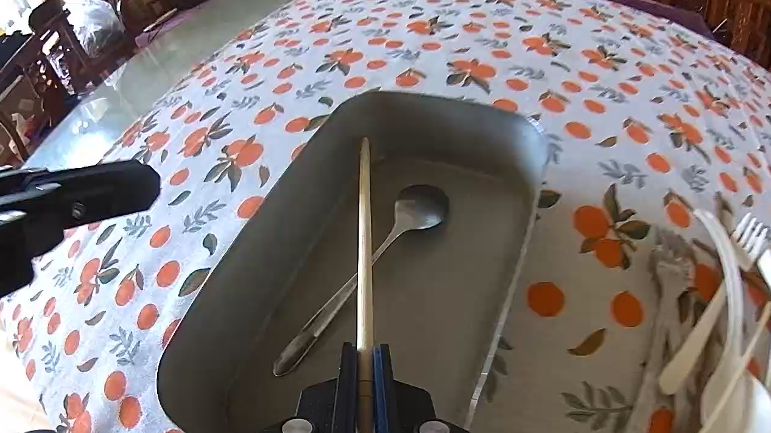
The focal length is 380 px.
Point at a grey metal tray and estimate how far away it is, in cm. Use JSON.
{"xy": [495, 272], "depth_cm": 19.1}
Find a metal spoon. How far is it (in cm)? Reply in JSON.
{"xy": [416, 213], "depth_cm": 21.0}
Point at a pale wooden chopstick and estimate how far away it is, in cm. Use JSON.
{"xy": [365, 242], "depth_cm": 15.8}
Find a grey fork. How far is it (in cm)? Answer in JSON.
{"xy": [671, 272], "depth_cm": 15.0}
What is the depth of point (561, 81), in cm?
27.7
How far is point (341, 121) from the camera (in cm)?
21.2
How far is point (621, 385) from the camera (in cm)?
14.5
